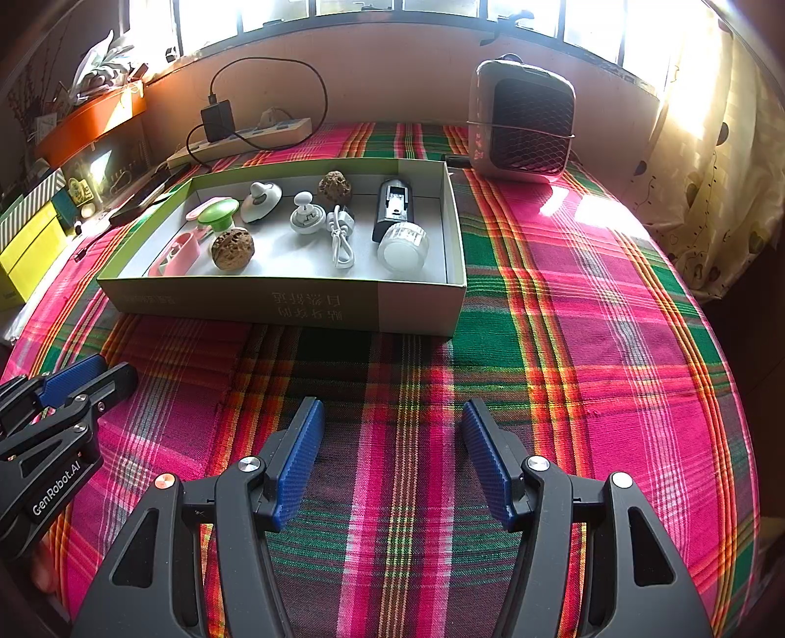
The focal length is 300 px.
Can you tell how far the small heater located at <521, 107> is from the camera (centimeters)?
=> The camera is 20.5 cm from the small heater located at <521, 107>.
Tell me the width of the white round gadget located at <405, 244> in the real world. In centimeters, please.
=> Somewhere near 2.6 cm.
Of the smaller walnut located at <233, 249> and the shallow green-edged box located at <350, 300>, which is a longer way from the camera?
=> The smaller walnut, by depth.
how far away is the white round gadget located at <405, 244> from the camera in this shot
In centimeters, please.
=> I'd estimate 15.9 cm.
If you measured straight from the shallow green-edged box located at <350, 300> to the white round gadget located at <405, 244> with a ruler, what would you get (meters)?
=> approx 0.049 m
